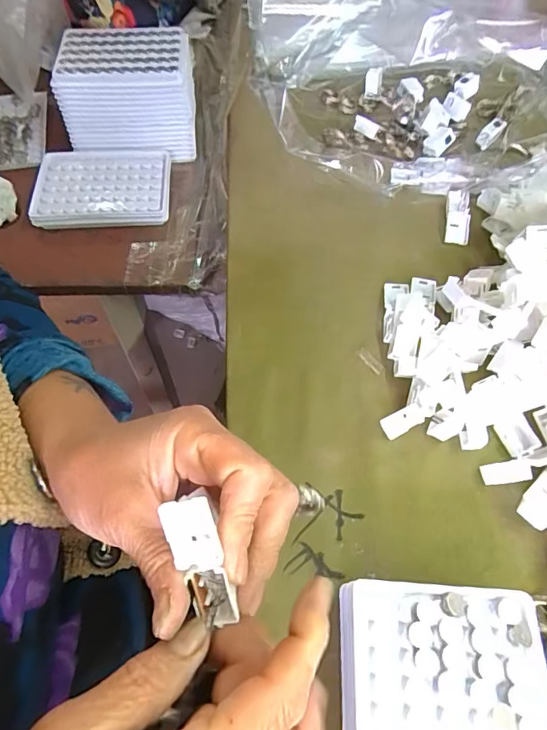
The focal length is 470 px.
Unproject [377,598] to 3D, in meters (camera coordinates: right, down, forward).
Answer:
(0.054, 0.123, 0.244)

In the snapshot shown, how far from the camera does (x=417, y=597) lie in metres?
0.24

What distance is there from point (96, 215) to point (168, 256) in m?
0.08

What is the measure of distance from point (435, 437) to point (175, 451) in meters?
0.19

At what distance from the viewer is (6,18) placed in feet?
1.60

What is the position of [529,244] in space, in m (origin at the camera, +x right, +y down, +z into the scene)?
(0.170, -0.080, 0.308)

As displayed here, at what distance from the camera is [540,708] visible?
0.735 feet

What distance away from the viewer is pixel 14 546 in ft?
0.81

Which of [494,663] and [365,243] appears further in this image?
[365,243]

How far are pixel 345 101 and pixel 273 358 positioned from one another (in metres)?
0.32

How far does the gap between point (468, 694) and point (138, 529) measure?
0.18 m

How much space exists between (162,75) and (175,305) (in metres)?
0.68

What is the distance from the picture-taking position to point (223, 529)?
0.598 ft

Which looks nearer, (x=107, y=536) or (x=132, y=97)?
(x=107, y=536)

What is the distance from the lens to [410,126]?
0.46 metres

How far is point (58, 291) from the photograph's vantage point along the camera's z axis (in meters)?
0.43

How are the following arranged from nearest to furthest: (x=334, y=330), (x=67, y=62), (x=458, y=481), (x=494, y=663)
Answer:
1. (x=494, y=663)
2. (x=458, y=481)
3. (x=334, y=330)
4. (x=67, y=62)

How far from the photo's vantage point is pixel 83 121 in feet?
1.54

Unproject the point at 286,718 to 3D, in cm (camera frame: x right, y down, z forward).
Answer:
(0.4, 11.2, 14.7)

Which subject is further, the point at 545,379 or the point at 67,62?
the point at 67,62

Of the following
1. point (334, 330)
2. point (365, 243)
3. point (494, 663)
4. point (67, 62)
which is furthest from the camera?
point (67, 62)

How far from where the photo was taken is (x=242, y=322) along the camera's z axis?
1.180ft

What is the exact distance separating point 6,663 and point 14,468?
9.7 cm
